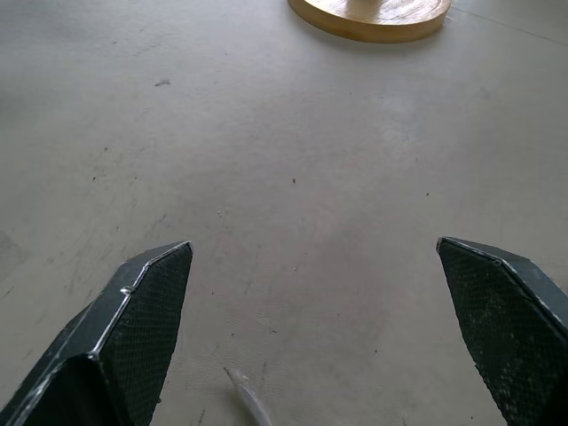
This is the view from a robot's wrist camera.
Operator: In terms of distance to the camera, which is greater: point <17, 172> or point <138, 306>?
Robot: Point <17, 172>
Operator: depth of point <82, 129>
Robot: 190mm
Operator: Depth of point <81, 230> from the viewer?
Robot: 155mm
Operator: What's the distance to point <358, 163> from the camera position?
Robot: 181mm
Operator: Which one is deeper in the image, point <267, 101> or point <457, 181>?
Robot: Point <267, 101>
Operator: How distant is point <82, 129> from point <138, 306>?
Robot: 159mm
